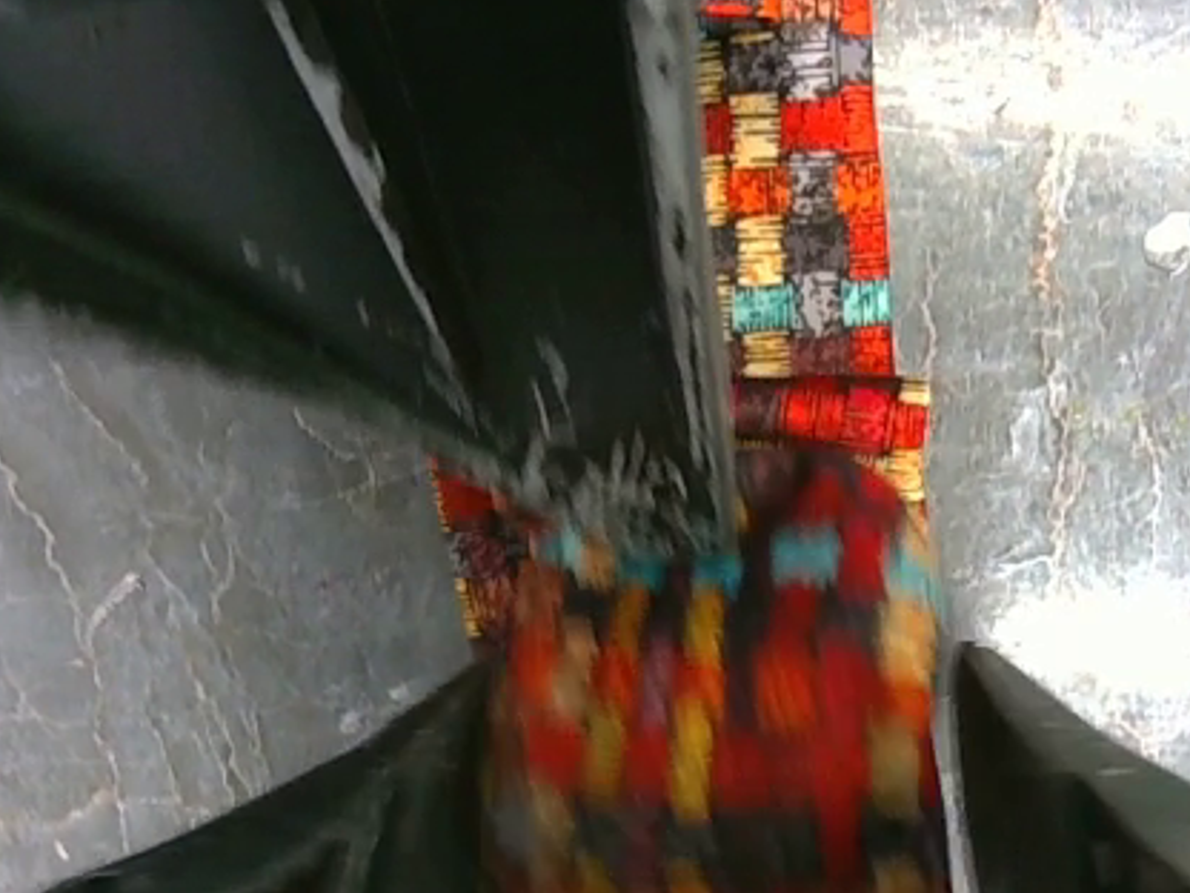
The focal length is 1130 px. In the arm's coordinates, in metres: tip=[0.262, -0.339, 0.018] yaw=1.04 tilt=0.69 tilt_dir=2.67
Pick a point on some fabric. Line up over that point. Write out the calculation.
Fabric: pixel (713, 774)
Spot straight below the gripper: (739, 677)
Offset right in the picture ≈ 0.000 m
Offset up in the picture ≈ 0.004 m
Picture right, in the arm's axes = (cos(yaw), sin(yaw)) = (cos(1.04), sin(1.04)) = (0.506, 0.862)
Picture up, in the arm's axes = (-sin(yaw), cos(yaw)) = (-0.862, 0.506)
Move = offset right * picture right + offset up * picture up = 0.000 * (0.506, 0.862) + 0.004 * (-0.862, 0.506) = (-0.003, 0.002) m
New position = tip + move = (0.262, -0.339) + (-0.003, 0.002) = (0.259, -0.337) m
Distance to move = sqrt((-0.003)^2 + 0.002^2) = 0.004 m
Lined up before moving (within 0.02 m)? 0.004 < 0.02, so yes
